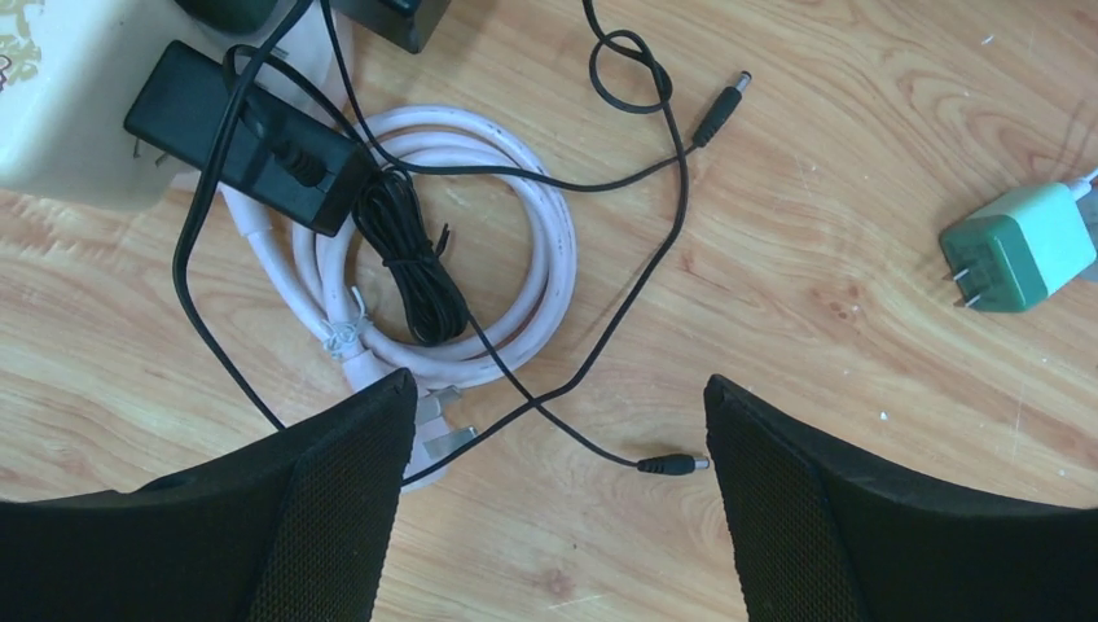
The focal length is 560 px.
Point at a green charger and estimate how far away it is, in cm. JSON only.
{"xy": [1023, 248], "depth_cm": 22.5}
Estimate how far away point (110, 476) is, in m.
0.197
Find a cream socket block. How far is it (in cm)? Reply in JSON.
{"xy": [66, 123], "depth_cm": 11.5}
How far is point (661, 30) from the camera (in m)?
0.222
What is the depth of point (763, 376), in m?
0.237
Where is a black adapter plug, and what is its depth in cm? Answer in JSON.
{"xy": [247, 140], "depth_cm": 13.4}
